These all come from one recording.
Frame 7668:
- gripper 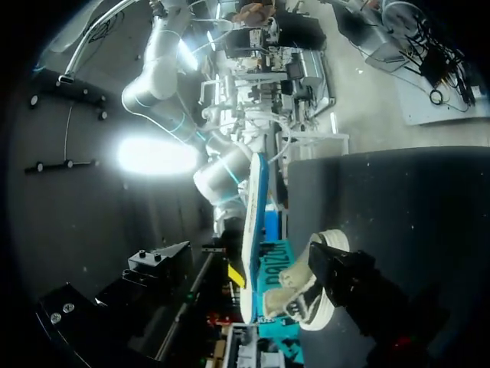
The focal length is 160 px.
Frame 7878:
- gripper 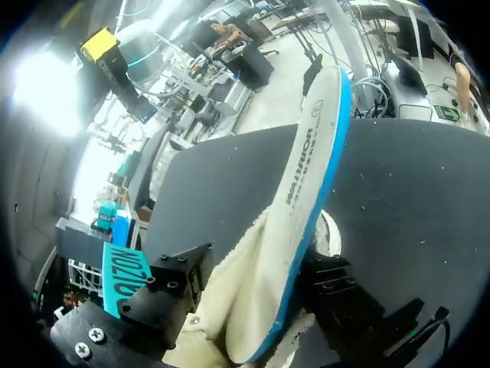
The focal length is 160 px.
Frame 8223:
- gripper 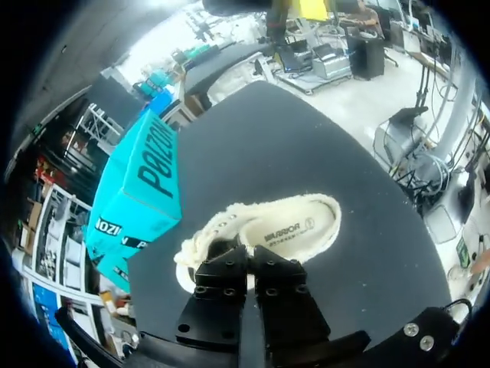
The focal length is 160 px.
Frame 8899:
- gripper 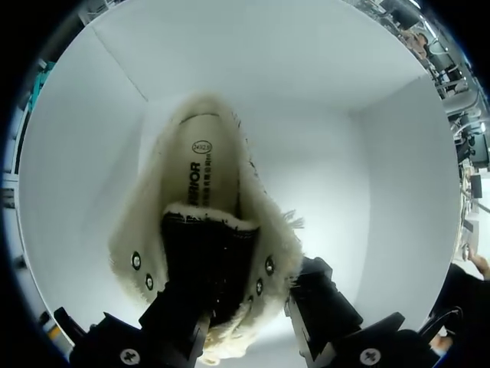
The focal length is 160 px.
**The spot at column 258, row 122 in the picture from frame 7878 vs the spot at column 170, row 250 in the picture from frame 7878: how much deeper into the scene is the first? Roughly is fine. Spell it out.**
One hundred twenty centimetres

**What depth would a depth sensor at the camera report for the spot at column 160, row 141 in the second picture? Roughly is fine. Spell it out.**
Ninety-nine centimetres

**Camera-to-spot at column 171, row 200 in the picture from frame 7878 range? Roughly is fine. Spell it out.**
Forty-one centimetres

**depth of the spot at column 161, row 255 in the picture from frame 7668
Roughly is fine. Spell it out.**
Seven centimetres

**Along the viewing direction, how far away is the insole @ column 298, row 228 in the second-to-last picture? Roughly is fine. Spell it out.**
Twenty centimetres

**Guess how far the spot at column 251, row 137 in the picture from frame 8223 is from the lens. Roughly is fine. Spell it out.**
Thirty-six centimetres

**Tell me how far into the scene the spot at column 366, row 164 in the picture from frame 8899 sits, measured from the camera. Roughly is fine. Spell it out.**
Nineteen centimetres

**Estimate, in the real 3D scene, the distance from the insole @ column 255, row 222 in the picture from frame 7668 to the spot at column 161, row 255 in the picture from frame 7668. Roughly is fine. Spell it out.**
Ten centimetres

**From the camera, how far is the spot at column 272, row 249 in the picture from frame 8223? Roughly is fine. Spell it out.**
Twenty centimetres

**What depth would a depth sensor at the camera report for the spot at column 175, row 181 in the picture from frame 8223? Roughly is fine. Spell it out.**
Thirty-nine centimetres

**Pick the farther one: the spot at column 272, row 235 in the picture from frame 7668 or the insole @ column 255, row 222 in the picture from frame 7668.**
The spot at column 272, row 235 in the picture from frame 7668

